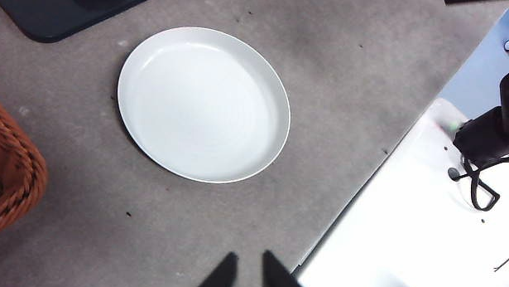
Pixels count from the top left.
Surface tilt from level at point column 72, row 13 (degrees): 1
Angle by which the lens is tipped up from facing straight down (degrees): 32
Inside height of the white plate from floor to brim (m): 0.013
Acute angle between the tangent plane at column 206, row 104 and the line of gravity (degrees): 89
